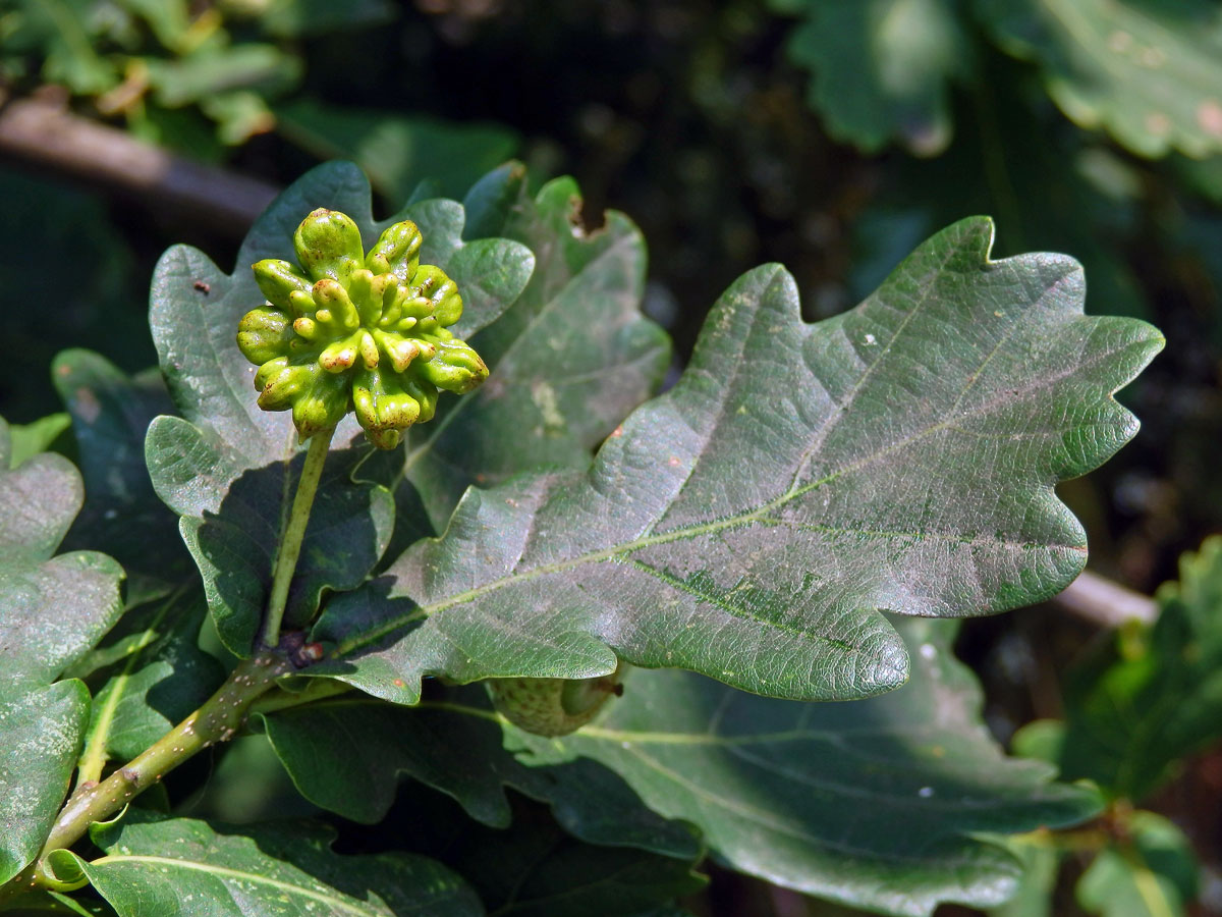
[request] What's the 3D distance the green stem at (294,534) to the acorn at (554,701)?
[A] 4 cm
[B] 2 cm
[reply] A
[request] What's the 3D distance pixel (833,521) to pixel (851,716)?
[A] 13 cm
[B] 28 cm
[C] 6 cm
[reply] C
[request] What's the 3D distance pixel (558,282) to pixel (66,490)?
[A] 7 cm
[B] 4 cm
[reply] A
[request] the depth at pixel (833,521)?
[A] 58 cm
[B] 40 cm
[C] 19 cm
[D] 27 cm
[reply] C
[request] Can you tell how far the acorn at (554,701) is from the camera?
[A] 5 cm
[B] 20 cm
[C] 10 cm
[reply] B
